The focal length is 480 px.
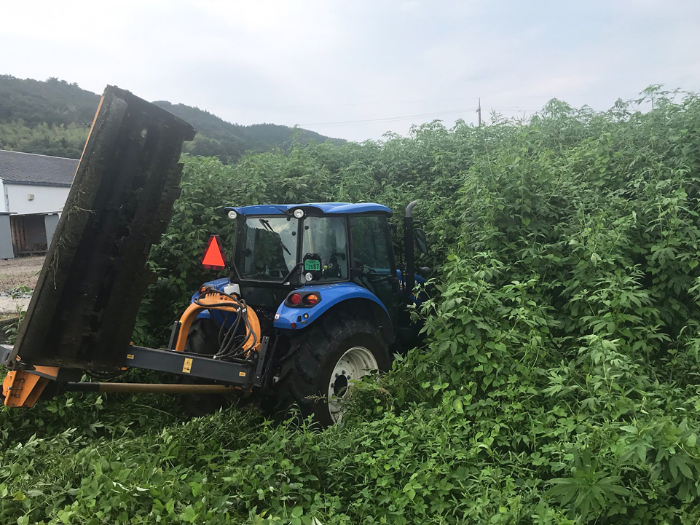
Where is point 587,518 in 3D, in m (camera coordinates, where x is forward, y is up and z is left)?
(2.23, -1.19, -1.10)

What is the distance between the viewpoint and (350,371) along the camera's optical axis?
13.6ft

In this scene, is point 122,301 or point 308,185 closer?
point 122,301

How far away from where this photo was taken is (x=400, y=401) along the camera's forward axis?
3.51 m

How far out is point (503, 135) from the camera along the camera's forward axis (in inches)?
301

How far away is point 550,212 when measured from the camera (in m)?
4.71

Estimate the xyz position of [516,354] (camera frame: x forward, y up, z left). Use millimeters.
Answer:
(3455, -664, -1192)

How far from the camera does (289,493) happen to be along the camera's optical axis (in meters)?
2.67

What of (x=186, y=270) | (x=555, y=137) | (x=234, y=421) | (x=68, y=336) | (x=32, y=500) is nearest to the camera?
(x=32, y=500)

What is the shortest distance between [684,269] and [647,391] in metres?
1.40

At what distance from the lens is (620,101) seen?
658cm

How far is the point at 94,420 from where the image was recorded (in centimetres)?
378

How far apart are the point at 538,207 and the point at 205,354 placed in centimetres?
340

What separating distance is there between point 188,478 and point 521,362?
7.42ft

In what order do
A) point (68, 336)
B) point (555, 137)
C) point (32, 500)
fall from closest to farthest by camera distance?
point (32, 500)
point (68, 336)
point (555, 137)

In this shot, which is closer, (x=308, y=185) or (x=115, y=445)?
(x=115, y=445)

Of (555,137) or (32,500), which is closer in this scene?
(32,500)

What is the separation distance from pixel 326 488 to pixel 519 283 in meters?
2.04

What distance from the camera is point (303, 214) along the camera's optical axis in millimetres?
3974

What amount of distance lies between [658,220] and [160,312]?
5.10m

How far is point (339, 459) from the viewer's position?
3.01 m

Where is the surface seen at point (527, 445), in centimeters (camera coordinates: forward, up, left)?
(287, -109, -106)

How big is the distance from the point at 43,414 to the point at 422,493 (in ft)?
9.61
